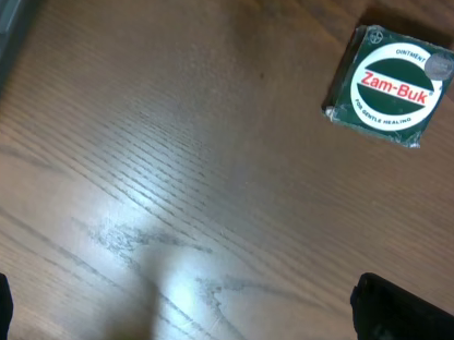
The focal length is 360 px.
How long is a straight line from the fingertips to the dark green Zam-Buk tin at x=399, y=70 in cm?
21.7
